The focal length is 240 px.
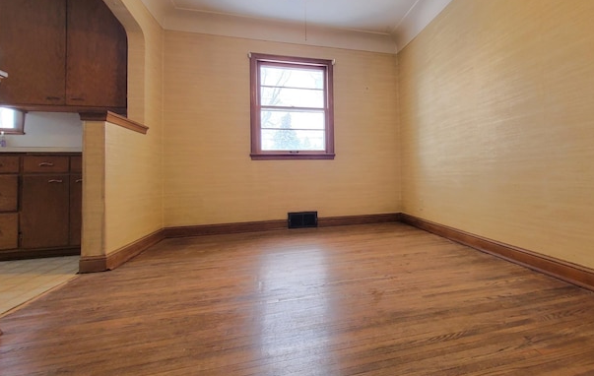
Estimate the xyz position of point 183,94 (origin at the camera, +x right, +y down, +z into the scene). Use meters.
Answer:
(-1.46, -1.20, 3.09)

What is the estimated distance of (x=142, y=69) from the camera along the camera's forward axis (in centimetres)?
257

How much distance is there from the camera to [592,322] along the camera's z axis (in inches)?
46.0

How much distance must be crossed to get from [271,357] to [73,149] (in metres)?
2.85

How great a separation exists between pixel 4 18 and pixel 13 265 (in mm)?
2460

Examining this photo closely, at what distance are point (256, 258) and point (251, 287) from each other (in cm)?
60

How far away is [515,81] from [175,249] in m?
3.51

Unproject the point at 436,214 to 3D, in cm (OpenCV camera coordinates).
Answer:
(174, 33, 295)

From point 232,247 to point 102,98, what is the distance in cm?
213

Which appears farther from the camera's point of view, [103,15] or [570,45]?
[103,15]

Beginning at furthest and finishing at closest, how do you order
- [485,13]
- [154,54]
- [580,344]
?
1. [154,54]
2. [485,13]
3. [580,344]

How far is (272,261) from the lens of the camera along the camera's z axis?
215cm

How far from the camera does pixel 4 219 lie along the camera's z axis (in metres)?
2.24

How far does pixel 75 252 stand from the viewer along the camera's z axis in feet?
7.85

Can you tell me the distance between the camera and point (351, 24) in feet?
10.9

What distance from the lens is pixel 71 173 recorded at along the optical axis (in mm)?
2364

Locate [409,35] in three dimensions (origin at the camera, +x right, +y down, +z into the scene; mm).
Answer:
(1583, -2139, 3325)

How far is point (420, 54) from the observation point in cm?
315

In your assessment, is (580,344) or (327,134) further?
(327,134)

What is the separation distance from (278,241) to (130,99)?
2212mm

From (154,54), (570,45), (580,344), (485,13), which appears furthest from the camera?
(154,54)

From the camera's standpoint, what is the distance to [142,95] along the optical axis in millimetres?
2574
